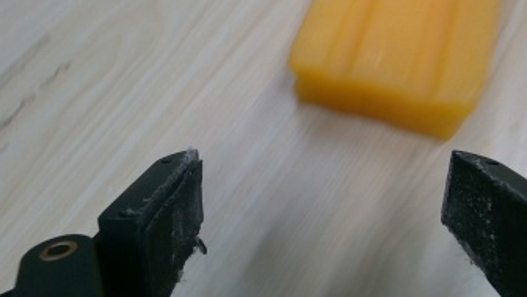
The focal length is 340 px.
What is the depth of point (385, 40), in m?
0.129
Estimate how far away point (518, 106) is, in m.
0.145
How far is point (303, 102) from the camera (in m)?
0.154
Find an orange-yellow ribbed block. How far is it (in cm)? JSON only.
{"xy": [391, 51], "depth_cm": 12.7}
